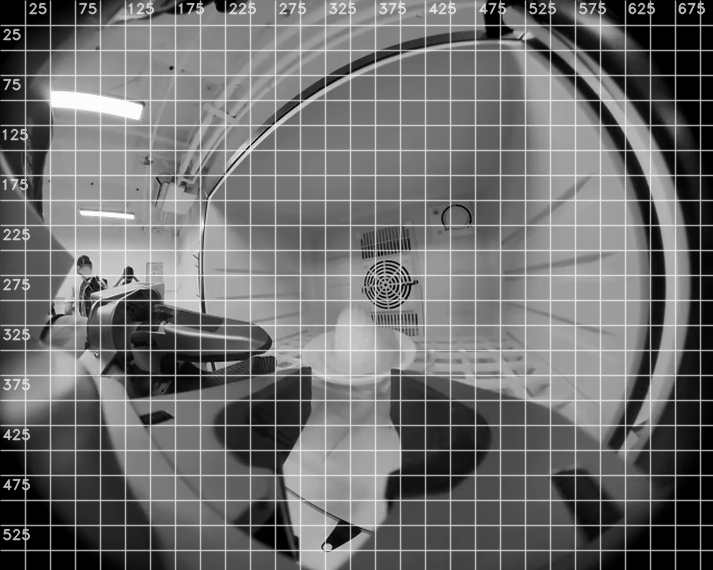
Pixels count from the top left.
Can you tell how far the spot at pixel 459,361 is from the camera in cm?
14.1
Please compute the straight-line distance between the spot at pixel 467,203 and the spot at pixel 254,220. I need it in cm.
33.5
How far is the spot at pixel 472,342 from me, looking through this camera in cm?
18.6
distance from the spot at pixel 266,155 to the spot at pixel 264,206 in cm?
10.7
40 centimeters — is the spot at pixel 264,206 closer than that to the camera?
Yes.
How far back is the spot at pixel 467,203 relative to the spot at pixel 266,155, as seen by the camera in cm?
7.0
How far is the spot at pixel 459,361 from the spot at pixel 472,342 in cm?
6.8
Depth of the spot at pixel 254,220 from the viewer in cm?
24.7
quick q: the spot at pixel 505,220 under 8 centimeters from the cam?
No.
